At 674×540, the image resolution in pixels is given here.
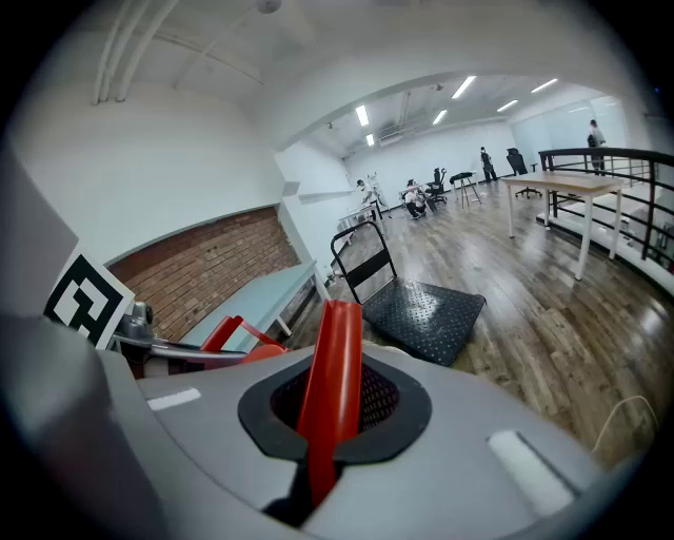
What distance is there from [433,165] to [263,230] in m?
6.60

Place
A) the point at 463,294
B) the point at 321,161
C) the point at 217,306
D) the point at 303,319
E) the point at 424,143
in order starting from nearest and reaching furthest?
the point at 463,294 → the point at 217,306 → the point at 303,319 → the point at 321,161 → the point at 424,143

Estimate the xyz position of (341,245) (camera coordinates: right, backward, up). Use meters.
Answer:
(0.089, -3.923, 0.579)

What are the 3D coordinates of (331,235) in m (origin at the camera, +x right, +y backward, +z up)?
(-0.155, -3.461, 0.724)

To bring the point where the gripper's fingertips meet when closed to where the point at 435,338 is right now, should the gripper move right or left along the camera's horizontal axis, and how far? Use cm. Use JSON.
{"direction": "right", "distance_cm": 57.4}

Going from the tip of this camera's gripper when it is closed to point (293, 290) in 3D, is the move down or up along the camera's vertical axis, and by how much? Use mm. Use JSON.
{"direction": "down", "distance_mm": 72}

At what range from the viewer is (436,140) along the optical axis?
4.50m

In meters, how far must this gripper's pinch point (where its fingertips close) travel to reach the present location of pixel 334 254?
1.09

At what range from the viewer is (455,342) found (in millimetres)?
704

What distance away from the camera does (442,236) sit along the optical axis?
7.430 ft

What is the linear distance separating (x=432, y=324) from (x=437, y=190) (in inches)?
195.08

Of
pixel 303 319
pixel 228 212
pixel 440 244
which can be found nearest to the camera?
pixel 228 212

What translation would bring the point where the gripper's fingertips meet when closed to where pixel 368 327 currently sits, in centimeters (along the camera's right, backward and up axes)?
(26.9, -121.9, -46.7)

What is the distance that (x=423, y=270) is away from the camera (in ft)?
5.66

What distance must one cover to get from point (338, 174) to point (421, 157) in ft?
11.20

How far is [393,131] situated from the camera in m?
4.74

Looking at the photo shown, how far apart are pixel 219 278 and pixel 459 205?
507.5 cm

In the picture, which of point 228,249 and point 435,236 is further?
point 435,236

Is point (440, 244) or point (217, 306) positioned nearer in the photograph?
point (217, 306)

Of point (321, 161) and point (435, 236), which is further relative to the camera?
point (321, 161)

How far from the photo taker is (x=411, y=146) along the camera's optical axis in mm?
4986

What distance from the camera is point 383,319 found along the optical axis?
111.6 centimetres

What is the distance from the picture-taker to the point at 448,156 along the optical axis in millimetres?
4549

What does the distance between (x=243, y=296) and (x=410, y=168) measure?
6978mm

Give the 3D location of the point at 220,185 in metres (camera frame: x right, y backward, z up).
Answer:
(-1.093, -1.171, 0.774)

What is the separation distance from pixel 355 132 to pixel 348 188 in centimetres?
200.5

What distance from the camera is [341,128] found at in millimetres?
3742
